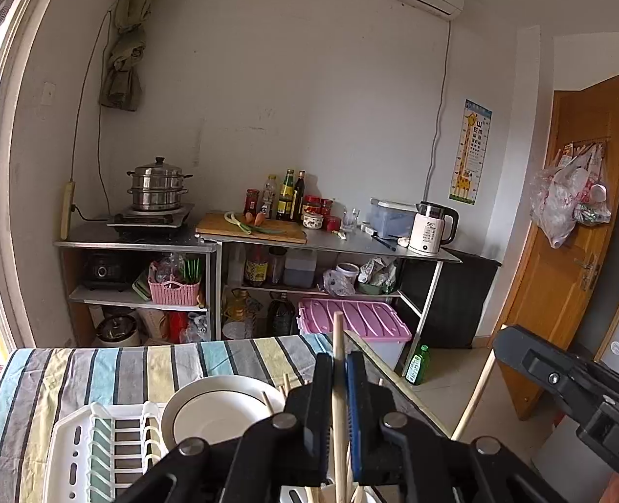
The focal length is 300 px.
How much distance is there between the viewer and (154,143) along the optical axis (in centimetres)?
133.8

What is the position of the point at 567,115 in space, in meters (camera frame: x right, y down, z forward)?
(1.616, -0.958, 1.251)

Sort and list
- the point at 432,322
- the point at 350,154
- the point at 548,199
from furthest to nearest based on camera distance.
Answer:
the point at 432,322 → the point at 350,154 → the point at 548,199

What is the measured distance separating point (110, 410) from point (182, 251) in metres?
0.794

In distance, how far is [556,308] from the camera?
118.1 centimetres

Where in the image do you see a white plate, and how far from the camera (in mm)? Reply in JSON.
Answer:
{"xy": [219, 411], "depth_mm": 303}

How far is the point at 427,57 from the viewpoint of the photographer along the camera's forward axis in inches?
56.70

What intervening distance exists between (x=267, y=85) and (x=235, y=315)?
3.882ft

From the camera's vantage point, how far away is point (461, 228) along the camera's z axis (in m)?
1.845

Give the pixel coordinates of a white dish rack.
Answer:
[97,456]

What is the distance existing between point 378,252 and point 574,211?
1.018 metres

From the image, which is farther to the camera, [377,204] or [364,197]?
[364,197]

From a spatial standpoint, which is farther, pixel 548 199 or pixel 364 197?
pixel 364 197

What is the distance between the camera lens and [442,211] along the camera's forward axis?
1271 mm

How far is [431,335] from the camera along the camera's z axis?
5.876ft

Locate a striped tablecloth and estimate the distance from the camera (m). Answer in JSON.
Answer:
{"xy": [97, 367], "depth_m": 0.385}

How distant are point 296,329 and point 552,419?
166.6 cm

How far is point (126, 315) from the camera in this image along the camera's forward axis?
127.7 centimetres

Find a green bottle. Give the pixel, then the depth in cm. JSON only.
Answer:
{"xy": [417, 364], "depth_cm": 144.2}

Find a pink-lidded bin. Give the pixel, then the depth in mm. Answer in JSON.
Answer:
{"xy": [356, 321], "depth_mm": 1451}

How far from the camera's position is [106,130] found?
122.3cm

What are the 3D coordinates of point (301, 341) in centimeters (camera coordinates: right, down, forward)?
(-1.7, 17.6, 57.7)
